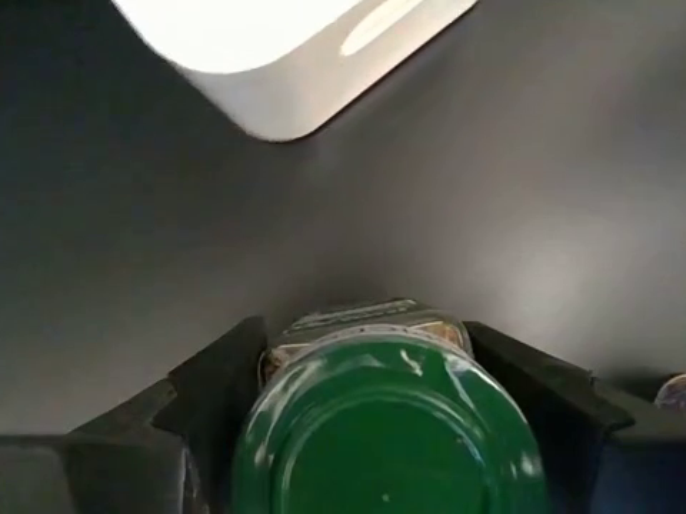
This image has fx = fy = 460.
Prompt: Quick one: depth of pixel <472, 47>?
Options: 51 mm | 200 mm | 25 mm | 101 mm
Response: 200 mm

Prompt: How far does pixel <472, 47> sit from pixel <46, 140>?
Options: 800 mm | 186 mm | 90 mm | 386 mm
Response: 186 mm

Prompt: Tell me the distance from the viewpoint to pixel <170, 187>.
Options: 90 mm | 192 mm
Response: 192 mm

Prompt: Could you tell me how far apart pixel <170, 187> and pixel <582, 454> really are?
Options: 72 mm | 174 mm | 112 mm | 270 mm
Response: 174 mm

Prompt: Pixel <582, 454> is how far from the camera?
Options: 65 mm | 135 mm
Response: 65 mm

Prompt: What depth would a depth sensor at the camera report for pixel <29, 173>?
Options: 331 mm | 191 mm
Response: 191 mm

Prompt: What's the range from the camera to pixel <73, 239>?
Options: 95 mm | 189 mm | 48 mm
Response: 189 mm

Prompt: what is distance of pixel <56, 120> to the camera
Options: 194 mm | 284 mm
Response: 194 mm

